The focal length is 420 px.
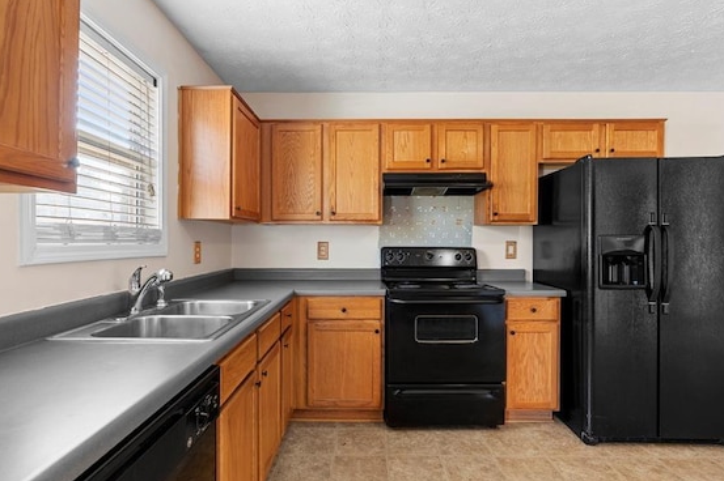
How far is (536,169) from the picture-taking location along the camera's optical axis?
305 centimetres

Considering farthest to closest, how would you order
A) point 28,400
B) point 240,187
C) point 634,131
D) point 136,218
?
1. point 634,131
2. point 240,187
3. point 136,218
4. point 28,400

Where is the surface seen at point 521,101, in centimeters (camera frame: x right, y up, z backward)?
(126, 110, -332)

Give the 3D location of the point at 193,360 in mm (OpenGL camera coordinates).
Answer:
(-459, -325, -1119)

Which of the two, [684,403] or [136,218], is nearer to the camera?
[136,218]

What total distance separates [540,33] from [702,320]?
6.28 ft

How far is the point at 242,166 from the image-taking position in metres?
2.50

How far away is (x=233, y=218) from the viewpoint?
2.41m

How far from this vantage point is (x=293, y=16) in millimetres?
2177

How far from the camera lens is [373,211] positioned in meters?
3.03

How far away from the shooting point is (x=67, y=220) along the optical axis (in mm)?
1472

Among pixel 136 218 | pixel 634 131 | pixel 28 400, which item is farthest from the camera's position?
pixel 634 131

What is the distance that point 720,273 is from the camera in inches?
96.8

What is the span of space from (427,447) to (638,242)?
1.72 m

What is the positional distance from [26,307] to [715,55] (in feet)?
12.6

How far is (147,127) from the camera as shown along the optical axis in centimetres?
205

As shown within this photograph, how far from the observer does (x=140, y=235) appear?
194 cm

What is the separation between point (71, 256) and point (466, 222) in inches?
104

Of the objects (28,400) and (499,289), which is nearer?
(28,400)

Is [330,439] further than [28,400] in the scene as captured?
Yes

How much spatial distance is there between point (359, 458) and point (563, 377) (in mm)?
1449

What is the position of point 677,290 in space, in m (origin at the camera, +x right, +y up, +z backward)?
(1.84, -0.29, -2.46)

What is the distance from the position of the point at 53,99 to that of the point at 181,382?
71 centimetres
